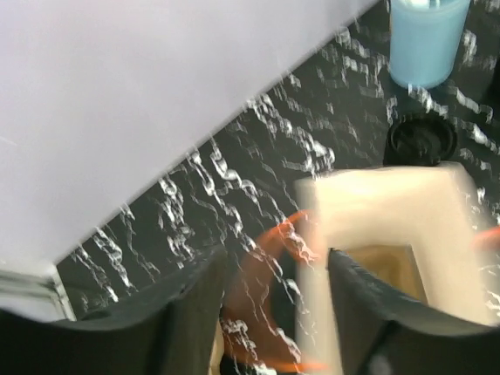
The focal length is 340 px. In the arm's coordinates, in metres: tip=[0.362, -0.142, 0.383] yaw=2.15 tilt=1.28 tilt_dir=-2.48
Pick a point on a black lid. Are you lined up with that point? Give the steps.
Black lid: at (421, 139)
Going straight down, the gripper lands at: (348, 325)
Offset right in the picture ≈ 0.124 m
Offset up in the picture ≈ 0.238 m
Picture right, in the arm's axes = (cos(yaw), sin(yaw)) = (cos(2.15), sin(2.15)) = (-0.547, 0.837)
Picture up, in the arm's axes = (-sin(yaw), cos(yaw)) = (-0.837, -0.547)
Move = offset right × picture right + offset up × picture up = 0.124 × (-0.547, 0.837) + 0.238 × (-0.837, -0.547) = (-0.267, -0.026) m
Goal = tip + move = (0.362, -0.142) + (-0.267, -0.026) = (0.095, -0.168) m
Length of the move = √((-0.267)² + (-0.026)²) = 0.268 m
Lined up (within 0.02 m)? 0.268 ≥ 0.02, so no
